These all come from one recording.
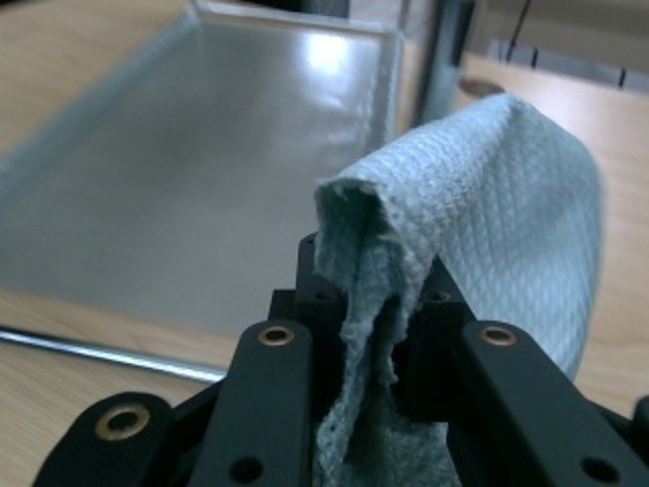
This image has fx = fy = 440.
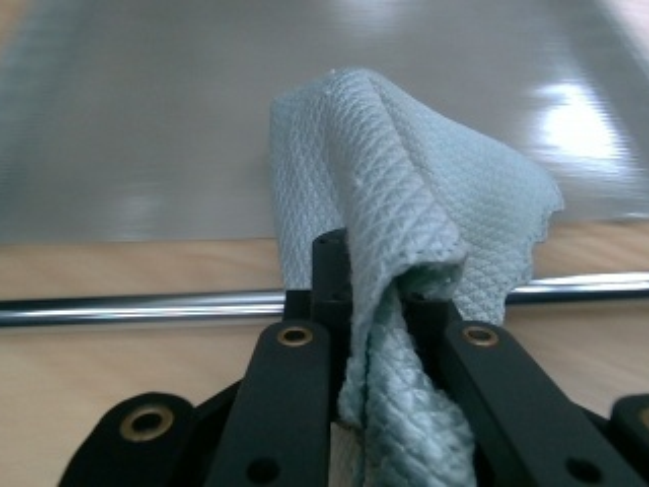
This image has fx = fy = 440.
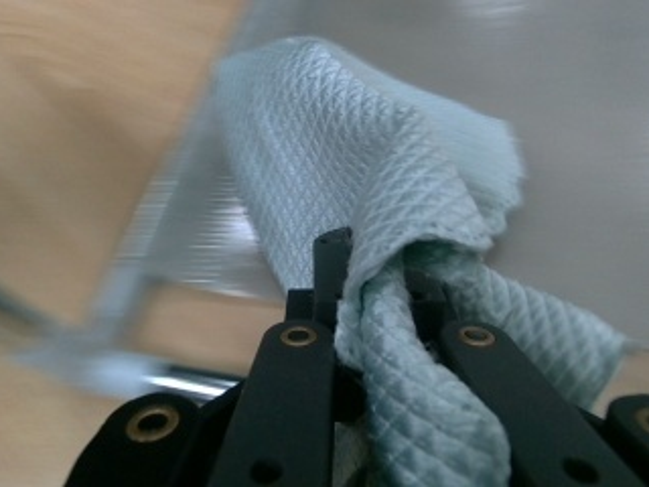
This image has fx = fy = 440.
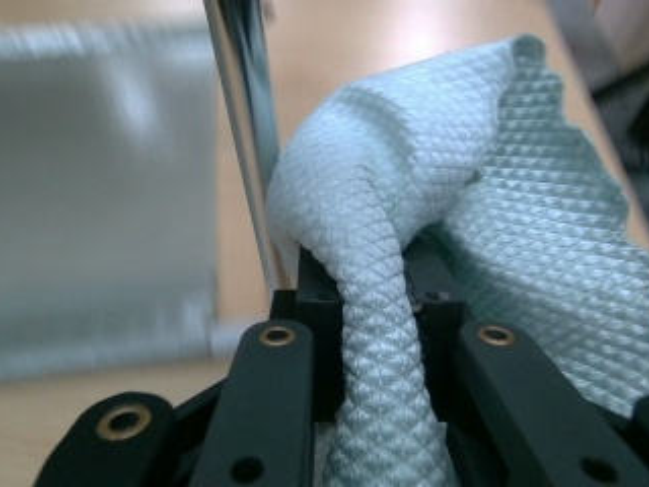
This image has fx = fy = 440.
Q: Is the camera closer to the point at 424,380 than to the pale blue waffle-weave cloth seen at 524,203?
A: Yep.
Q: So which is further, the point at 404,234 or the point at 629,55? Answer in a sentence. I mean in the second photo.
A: The point at 629,55 is the more distant one.
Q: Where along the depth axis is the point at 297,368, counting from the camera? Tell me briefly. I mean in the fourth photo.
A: Somewhere near 6.4 centimeters.
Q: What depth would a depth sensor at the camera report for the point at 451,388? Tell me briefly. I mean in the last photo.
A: Close to 7.7 centimeters.
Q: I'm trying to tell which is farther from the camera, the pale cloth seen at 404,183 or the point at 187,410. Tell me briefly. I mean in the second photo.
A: The pale cloth seen at 404,183, I'd say.
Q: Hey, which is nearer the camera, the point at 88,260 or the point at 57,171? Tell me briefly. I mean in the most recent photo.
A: Going with the point at 88,260.
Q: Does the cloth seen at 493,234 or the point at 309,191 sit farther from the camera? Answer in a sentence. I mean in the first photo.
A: The point at 309,191 is more distant.
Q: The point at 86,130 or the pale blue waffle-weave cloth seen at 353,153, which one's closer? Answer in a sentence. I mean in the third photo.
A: The closer one is the pale blue waffle-weave cloth seen at 353,153.
